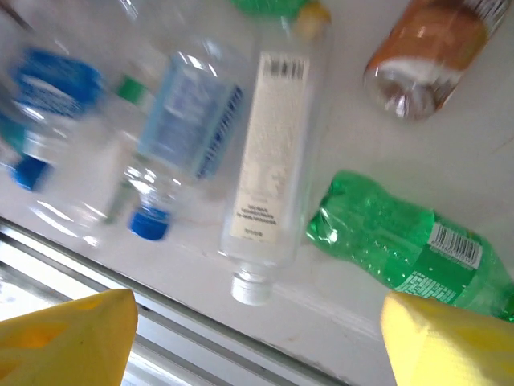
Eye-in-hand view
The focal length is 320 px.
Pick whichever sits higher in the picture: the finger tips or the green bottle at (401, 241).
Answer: the green bottle at (401, 241)
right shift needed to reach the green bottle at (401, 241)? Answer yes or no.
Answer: yes
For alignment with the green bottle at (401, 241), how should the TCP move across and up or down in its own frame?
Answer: right by 9.0 centimeters and down by 4.4 centimeters
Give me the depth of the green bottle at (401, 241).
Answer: 19.8 centimeters
